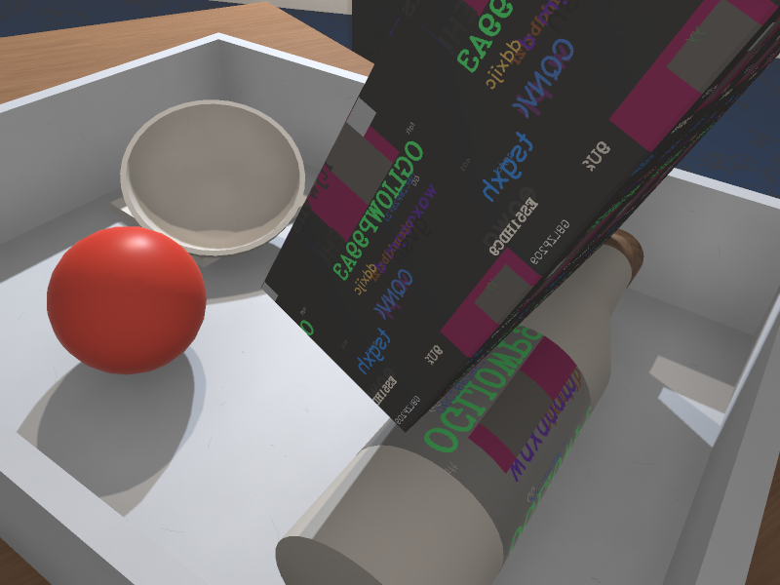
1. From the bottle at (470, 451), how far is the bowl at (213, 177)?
My estimate is 10.2 inches.
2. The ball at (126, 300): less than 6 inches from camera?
no
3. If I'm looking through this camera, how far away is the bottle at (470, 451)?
Around 8.2 inches.
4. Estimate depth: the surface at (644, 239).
13.9 inches.
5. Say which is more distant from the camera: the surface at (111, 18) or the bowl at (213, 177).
The surface at (111, 18) is farther.
